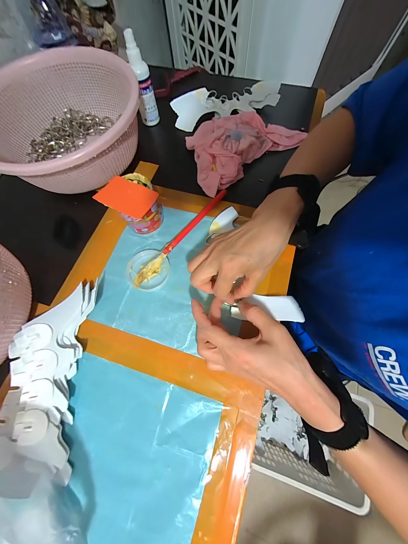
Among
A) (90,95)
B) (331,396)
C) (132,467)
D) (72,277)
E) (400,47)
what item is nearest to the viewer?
(331,396)

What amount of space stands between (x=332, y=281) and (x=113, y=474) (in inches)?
14.12

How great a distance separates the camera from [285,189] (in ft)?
0.786

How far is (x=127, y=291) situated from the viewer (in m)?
0.302

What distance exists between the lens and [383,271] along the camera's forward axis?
0.617 feet

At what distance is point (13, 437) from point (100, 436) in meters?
0.099

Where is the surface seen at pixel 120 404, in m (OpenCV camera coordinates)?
(-0.110, 0.174, 0.253)

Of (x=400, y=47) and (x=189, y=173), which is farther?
(x=400, y=47)

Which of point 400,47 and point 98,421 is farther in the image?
point 400,47

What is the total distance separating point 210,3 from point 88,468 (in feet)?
3.349

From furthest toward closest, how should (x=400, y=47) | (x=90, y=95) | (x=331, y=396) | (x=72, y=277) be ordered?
(x=400, y=47) → (x=90, y=95) → (x=72, y=277) → (x=331, y=396)

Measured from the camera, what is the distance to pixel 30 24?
1.157 ft

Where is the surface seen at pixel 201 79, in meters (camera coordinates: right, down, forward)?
(-0.005, -0.482, 0.480)

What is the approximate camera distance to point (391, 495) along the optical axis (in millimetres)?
184

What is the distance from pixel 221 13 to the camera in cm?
51.3

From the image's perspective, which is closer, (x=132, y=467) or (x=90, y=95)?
(x=132, y=467)

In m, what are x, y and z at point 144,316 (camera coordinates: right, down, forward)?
(-0.090, 0.067, 0.290)

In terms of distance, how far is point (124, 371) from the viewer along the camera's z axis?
0.871 feet

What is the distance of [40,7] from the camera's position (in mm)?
335

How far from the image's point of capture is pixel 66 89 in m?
0.391

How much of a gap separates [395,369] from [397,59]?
149.1 centimetres

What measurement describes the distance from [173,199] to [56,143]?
0.929 feet

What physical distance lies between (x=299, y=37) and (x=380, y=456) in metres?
0.879
